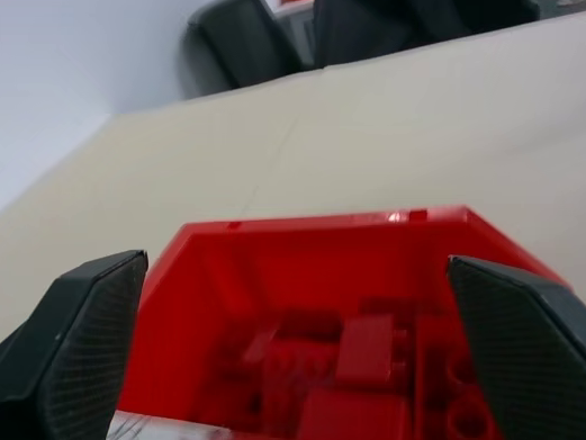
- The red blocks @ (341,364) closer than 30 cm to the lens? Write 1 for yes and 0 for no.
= 1
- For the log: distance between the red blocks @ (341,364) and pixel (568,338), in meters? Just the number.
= 0.118
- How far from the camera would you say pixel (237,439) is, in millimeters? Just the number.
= 125
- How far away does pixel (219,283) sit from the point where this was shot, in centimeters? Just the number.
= 24.2
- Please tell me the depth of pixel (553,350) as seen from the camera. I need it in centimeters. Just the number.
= 6.7
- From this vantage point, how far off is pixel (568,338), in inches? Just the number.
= 2.6
